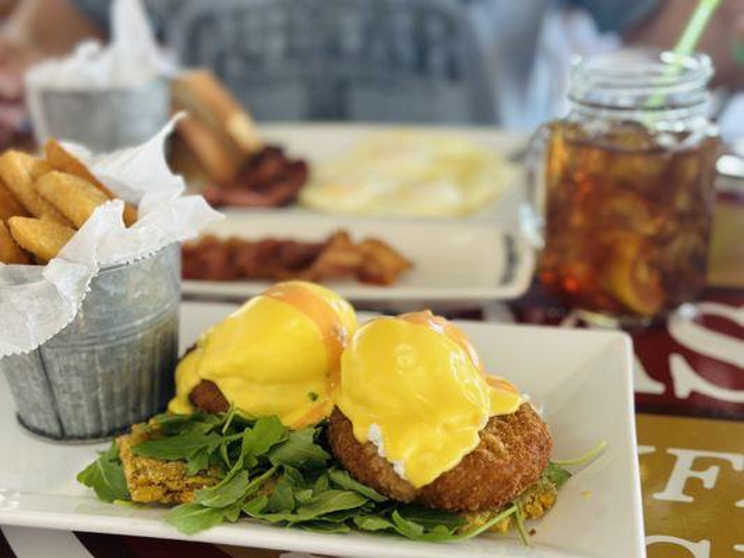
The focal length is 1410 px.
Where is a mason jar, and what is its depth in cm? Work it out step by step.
Location: (627, 187)
Opposite edges: (610, 321), (646, 50)
Size in pixels = √((646 - 610)² + (321 - 50)²) = 273 px
Physical size ≈ 13.2 cm
Distance = focal length × physical size / size in pixels = 1410 × 13.2 / 273 = 68.2 cm
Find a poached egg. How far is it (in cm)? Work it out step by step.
Location: (274, 355)
Opposite edges: (169, 405), (355, 320)
Size in pixels = √((355 - 169)² + (405 - 320)²) = 205 px
Physical size ≈ 8.1 cm
Distance = focal length × physical size / size in pixels = 1410 × 8.1 / 205 = 55.7 cm
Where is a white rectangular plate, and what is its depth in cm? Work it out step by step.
Location: (418, 242)
Opposite edges: (205, 233), (532, 264)
Size in pixels = √((532 - 205)² + (264 - 233)²) = 328 px
Physical size ≈ 17.9 cm
Distance = focal length × physical size / size in pixels = 1410 × 17.9 / 328 = 76.9 cm
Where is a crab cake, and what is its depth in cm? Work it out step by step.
Location: (471, 476)
Opposite edges: (345, 468), (546, 462)
Size in pixels = √((546 - 345)² + (468 - 462)²) = 201 px
Physical size ≈ 7.3 cm
Distance = focal length × physical size / size in pixels = 1410 × 7.3 / 201 = 51.2 cm
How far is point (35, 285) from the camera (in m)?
0.529
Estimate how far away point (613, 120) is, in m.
0.687
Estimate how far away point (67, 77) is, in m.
0.856
